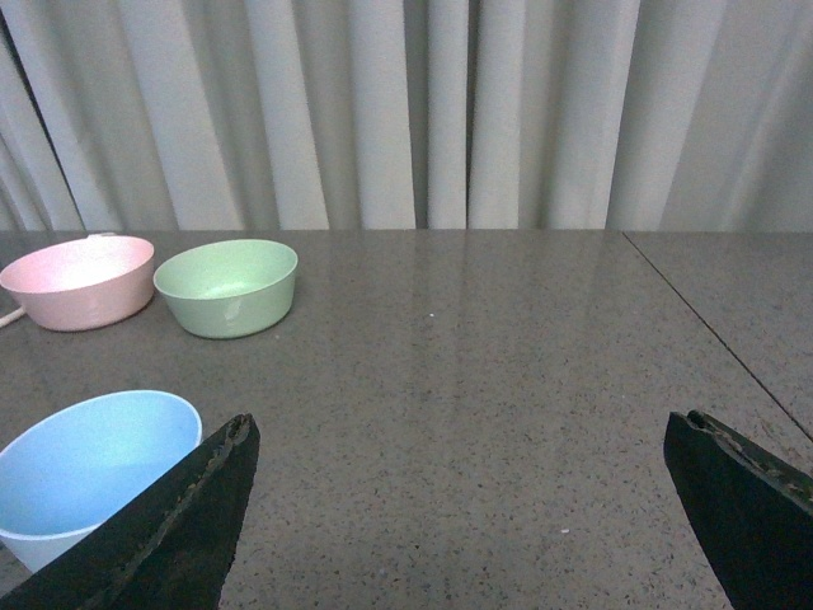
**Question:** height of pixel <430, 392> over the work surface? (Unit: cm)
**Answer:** 0.0 cm

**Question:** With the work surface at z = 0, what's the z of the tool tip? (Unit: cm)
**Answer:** 15.8 cm

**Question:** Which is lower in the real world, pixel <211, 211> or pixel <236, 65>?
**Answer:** Pixel <211, 211>

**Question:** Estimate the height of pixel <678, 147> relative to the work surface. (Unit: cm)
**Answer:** 10.0 cm

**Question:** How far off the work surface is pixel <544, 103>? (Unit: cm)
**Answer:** 14.6 cm

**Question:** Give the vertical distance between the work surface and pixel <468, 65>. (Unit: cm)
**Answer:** 18.6 cm

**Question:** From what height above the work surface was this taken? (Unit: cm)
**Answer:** 22.7 cm

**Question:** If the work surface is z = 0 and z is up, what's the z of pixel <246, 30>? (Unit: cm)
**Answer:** 22.1 cm

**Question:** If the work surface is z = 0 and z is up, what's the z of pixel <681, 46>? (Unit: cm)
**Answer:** 20.5 cm

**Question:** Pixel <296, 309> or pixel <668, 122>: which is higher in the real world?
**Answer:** Pixel <668, 122>

